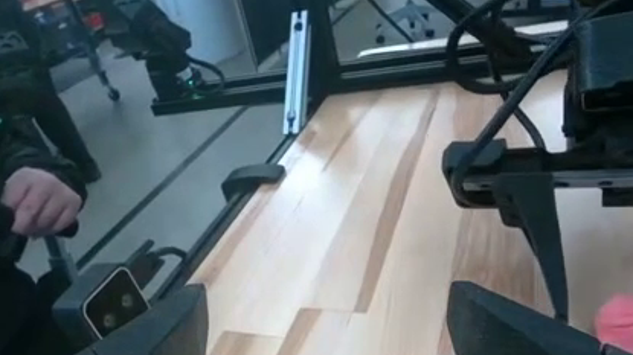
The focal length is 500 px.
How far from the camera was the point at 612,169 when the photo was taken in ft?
0.86

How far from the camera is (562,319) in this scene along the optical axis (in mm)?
250

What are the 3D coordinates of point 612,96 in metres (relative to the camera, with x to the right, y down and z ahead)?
(0.136, -0.037, 0.240)

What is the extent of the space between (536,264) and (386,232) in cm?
10.2

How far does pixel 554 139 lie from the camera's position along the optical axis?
43.0cm

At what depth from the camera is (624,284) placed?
0.28 meters

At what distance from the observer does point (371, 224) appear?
375 millimetres

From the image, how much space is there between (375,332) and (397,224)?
0.350 feet

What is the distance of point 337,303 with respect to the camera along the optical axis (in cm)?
30.7

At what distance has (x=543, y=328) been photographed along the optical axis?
8.1 centimetres

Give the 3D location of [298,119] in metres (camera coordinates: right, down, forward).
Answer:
(-0.022, -0.065, 0.572)

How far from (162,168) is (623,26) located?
254.7 centimetres

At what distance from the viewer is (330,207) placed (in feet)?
1.35

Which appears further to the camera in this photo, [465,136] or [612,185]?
[465,136]

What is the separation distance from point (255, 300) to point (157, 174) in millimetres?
2351

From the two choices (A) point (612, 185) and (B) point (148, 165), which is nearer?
(A) point (612, 185)

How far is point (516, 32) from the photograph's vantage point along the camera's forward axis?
0.56m

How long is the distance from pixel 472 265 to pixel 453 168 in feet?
0.23

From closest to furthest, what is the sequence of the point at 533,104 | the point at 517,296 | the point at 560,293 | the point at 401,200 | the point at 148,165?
the point at 560,293
the point at 517,296
the point at 401,200
the point at 533,104
the point at 148,165

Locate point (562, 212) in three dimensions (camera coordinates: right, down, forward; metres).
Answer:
(0.163, 0.024, 0.341)

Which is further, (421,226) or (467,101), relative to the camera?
(467,101)

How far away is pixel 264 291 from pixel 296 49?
351mm

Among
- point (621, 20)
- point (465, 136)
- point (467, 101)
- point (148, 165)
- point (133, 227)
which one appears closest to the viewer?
point (621, 20)
